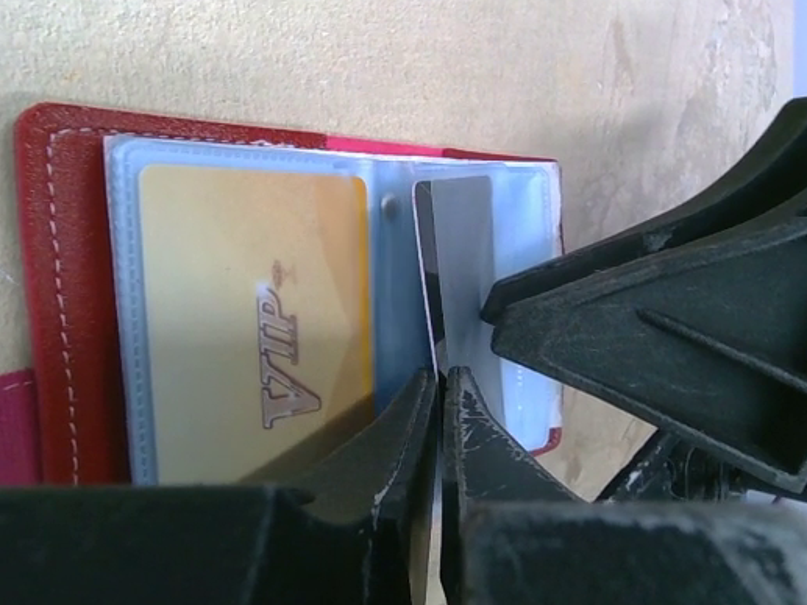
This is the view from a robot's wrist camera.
how much do we shift the wrist sideways to center the fingers on the gold VIP card @ (250, 304)
Use cm.
Answer: 3.6 centimetres to the left, approximately.
Must the jaws be moved left so they line up with the open card holder @ (66, 289)? Answer yes or no.
Answer: yes
distance from camera to the open card holder @ (66, 289)? Use cm.
Answer: It's 9.7 centimetres away.
